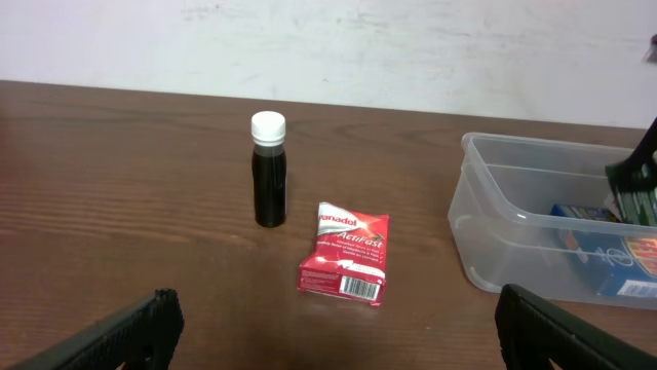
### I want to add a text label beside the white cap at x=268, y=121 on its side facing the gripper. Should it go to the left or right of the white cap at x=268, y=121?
right

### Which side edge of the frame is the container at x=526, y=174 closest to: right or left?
right

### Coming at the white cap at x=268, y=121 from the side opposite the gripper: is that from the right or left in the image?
left

